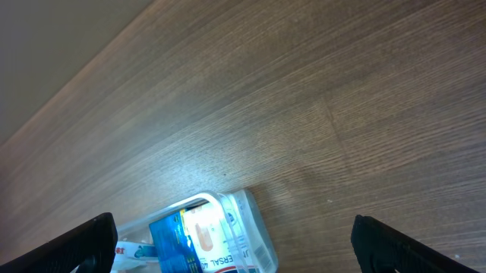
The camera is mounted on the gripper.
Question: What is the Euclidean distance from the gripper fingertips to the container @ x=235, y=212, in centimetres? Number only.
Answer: 20.0

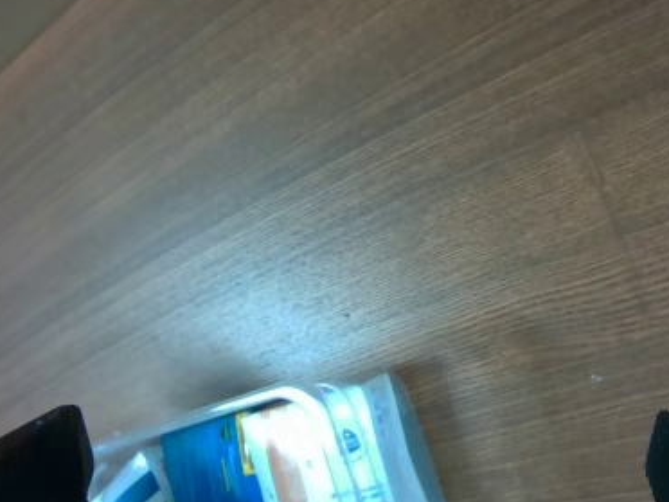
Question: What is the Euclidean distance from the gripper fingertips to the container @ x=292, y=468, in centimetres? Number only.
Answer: 23.1

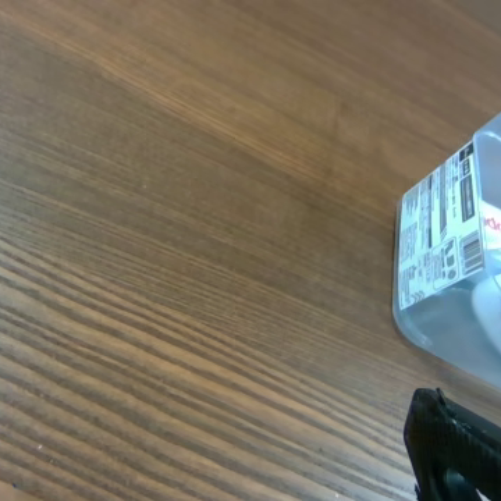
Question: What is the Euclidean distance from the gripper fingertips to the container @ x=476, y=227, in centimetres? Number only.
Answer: 18.8

